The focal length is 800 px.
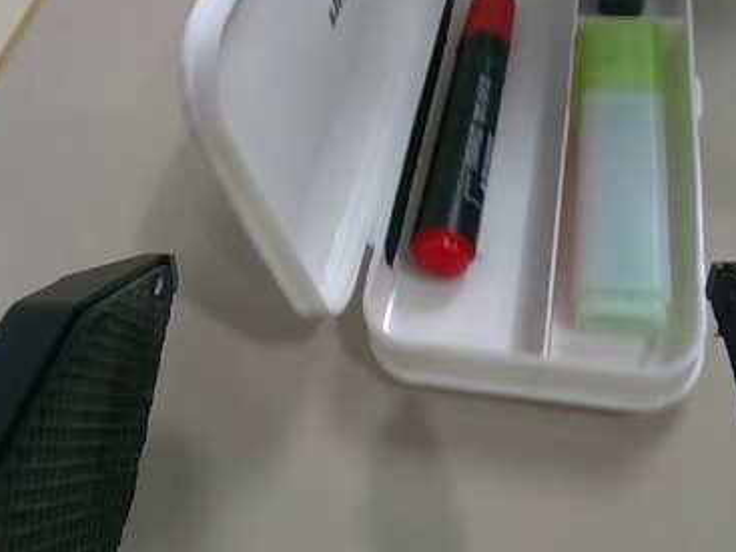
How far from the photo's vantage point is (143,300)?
0.306 feet

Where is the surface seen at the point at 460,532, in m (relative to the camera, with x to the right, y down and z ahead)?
(0.020, 0.056, 0.176)

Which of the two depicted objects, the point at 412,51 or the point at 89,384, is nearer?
the point at 89,384

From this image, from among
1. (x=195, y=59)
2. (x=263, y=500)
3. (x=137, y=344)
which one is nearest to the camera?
(x=137, y=344)

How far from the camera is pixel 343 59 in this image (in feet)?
0.62

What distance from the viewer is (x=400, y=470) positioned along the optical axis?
187 mm

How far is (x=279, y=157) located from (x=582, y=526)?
10.1cm

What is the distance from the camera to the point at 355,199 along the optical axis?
0.642ft

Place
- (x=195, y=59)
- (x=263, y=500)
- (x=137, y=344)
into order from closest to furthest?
(x=137, y=344) < (x=195, y=59) < (x=263, y=500)

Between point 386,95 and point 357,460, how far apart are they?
0.10 metres

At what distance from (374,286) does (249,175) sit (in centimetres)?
6.5

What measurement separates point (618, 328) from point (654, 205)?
0.03 m

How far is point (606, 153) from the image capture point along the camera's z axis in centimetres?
20.7

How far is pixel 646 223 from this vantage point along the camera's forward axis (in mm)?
195

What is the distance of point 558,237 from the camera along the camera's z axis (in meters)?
0.21

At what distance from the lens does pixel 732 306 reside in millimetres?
98

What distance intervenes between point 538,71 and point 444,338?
0.10m

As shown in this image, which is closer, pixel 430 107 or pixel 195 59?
pixel 195 59

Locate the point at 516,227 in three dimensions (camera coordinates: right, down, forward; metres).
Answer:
(0.040, -0.013, 0.213)

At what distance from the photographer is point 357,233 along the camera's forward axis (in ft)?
0.63

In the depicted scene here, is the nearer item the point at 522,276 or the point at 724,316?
the point at 724,316

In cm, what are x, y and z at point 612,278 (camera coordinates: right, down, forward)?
(5.8, 0.0, 18.7)
